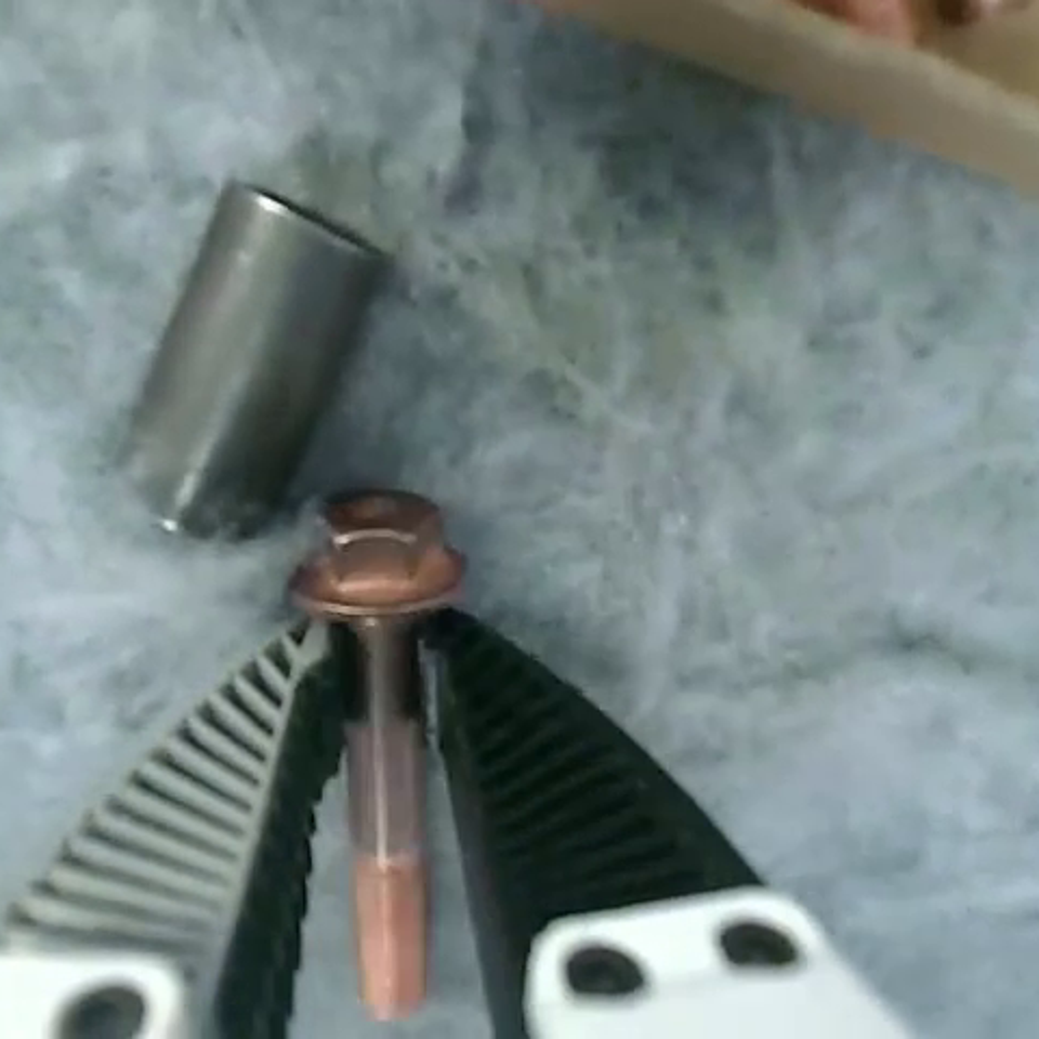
What is the real-world size of the dark sleeve at its longest in m? Tell me briefly. -> Approximately 0.036 m.
Do you know how wide the dark sleeve is in m? Tell me briefly. -> Something like 0.018 m.
How far away from the viewer does the copper bolt sit in m? Tell me briefly. -> 0.115 m, roughly.
